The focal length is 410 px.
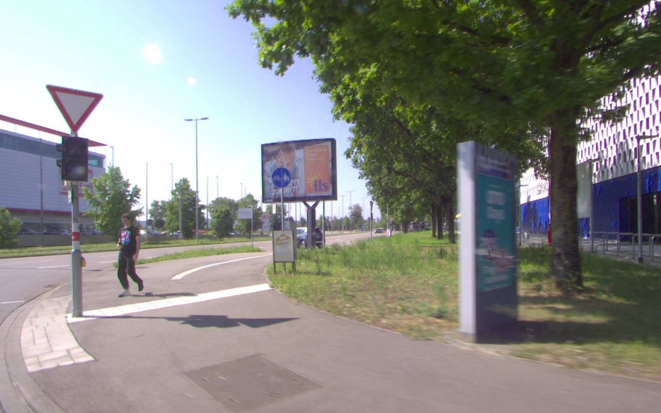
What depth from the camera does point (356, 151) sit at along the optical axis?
1921cm

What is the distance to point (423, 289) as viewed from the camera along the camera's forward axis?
9.03 metres

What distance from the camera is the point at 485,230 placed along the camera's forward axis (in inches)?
206

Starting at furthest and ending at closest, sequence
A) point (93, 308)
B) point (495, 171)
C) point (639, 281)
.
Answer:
point (639, 281)
point (93, 308)
point (495, 171)

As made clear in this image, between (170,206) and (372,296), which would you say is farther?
(170,206)

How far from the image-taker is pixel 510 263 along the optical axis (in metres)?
5.75

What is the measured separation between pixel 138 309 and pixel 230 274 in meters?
4.42

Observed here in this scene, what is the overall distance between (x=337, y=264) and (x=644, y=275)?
8912 millimetres

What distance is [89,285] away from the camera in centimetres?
1067

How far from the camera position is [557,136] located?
8421mm

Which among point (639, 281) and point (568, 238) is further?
point (639, 281)

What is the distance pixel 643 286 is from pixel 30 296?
14.1 metres

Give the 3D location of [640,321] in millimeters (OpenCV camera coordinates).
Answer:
(4503, 1607, 5862)

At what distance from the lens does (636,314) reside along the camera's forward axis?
6376 mm

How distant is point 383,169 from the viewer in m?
32.4

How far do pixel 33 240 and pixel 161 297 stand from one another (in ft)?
168

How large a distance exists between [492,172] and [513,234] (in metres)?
1.05

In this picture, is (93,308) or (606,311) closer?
(606,311)

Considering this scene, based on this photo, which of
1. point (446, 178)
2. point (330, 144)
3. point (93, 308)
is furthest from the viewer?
point (446, 178)

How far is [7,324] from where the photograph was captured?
677 centimetres

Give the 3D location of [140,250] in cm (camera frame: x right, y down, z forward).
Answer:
(-432, 95, 934)

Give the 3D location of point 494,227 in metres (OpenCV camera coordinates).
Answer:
(2.19, 0.27, 5.46)

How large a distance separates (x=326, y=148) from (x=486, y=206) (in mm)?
14889
